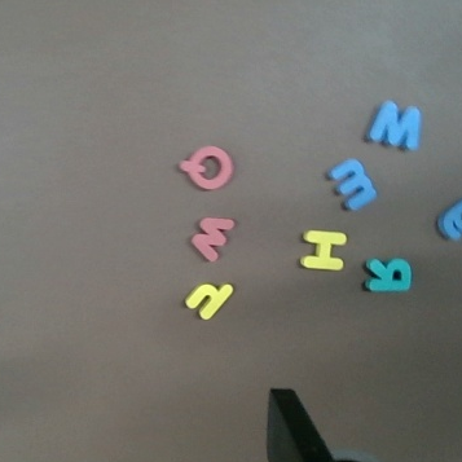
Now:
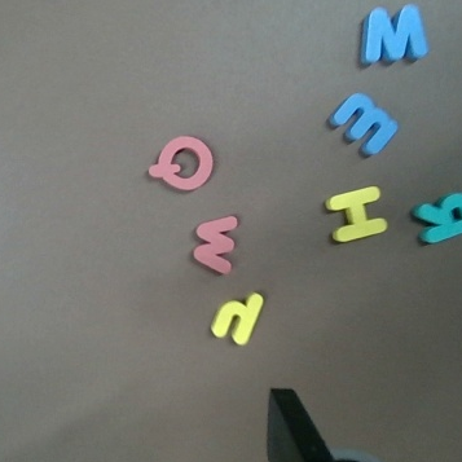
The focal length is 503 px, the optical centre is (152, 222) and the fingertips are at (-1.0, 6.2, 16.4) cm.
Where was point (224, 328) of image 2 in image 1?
[196, 303]
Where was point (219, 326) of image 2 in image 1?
[192, 300]
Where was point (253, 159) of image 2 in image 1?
[261, 182]
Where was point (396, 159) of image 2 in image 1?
[366, 219]
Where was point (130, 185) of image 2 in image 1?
[161, 170]
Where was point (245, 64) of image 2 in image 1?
[280, 108]
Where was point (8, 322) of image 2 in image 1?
[30, 244]
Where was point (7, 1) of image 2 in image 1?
out of view
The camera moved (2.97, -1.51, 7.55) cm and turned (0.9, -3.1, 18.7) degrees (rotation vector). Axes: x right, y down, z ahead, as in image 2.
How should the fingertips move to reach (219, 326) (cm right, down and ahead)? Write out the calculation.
In image 1: (192, 300)
Lens distortion: small
Corrected for the turn = (192, 300) rotated by (-0.9, 3.1, -18.7) degrees = (244, 287)
Shift in y = 287 - 326 = -39 px
Pixels from centre = 287 - 222 = 65 px
Depth = (focal length * move down - pixels from centre * move ahead) / shift = (503 * (-1.51) - 65 * 7.55) / (-39) = (-759.53 - 490.75) / (-39) = -1250.28 / (-39) = 32.1 cm
Right of the camera = (x - centre x) * depth / focal length = (219 - 152) * 32.1 / 503 = 4.3 cm
Down from the camera = (y - centre y) * depth / focal length = (326 - 222) * 32.1 / 503 = 6.6 cm
Offset = (right, down, depth) - fingertips = (4.3, 6.6, 32.1) - (-1.0, 6.2, 16.4) = (5.3, 0.4, 15.7) cm
Would the fingertips close on that exact spot? no
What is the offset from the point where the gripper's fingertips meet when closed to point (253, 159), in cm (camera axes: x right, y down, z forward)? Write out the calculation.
In image 1: (261, 182)
Lens distortion: small
Corrected for the turn = (261, 182) rotated by (-0.9, 3.1, -18.7) degrees = (272, 152)
Shift in x = 272 - 253 = 19 px
Pixels from centre = 272 - 152 = 120 px
Depth = (focal length * move right - pixels from centre * move ahead) / shift = (503 * 2.97 - 120 * 7.55) / 19 = (1493.91 - 906) / 19 = 587.91 / 19 = 30.9 cm
Right of the camera = (x - centre x) * depth / focal length = (253 - 152) * 30.9 / 503 = 6.2 cm
Down from the camera = (y - centre y) * depth / focal length = (159 - 222) * 30.9 / 503 = -3.9 cm
Offset = (right, down, depth) - fingertips = (6.2, -3.9, 30.9) - (-1.0, 6.2, 16.4) = (7.2, -10.1, 14.5) cm
Would the fingertips close on that exact spot? no
